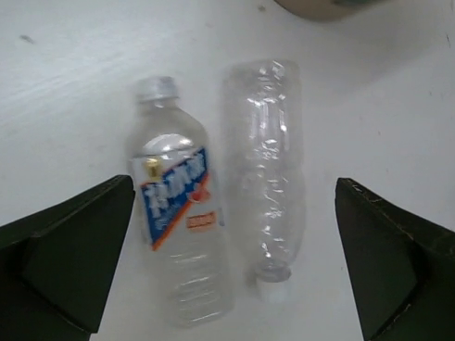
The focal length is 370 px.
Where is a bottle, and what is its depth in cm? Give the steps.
Position in the image: (172, 172)
Endpoints: (141, 207), (217, 192)
Size in the image = sqrt((217 - 141)^2 + (207 - 192)^2) = 77 px
Real size ≈ 5.7 cm
Depth = focal length * real size / size in the image = 370 * 5.7 / 77 = 27.4 cm
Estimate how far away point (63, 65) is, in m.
0.299
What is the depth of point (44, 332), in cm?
8.7
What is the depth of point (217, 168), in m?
0.341
